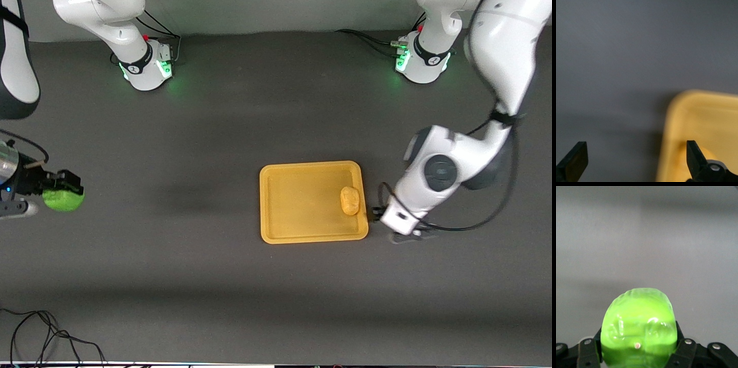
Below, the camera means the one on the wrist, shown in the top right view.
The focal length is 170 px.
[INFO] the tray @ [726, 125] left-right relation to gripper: Right.
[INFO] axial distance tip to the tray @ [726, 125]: 95 mm.
